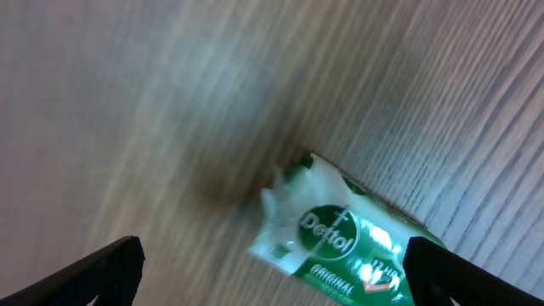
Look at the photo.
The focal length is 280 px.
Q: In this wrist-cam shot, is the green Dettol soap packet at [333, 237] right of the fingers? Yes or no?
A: yes
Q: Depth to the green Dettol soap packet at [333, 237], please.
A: 12.9 centimeters
